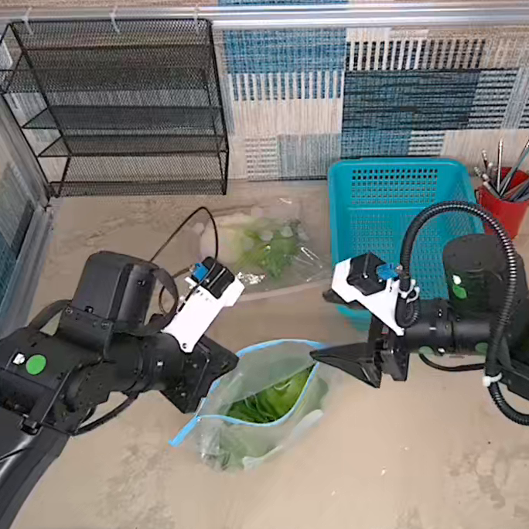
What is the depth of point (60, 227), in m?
1.189
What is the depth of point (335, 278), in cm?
57.7
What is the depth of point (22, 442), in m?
0.423
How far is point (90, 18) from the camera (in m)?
0.927
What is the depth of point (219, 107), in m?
1.085
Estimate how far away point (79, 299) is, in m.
0.505
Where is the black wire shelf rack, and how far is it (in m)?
(96, 102), 1.109 m
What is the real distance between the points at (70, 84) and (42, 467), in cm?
81.9
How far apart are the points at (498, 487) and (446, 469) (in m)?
0.075
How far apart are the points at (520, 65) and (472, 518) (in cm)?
76.6
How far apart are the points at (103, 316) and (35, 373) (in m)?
0.073
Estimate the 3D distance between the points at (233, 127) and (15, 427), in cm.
82.3
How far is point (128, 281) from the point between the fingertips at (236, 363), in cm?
21.1
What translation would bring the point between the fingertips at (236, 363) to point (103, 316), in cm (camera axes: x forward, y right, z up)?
-18.4, -9.2, 7.8
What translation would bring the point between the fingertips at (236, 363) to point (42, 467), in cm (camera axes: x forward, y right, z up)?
-24.2, -11.8, -2.8
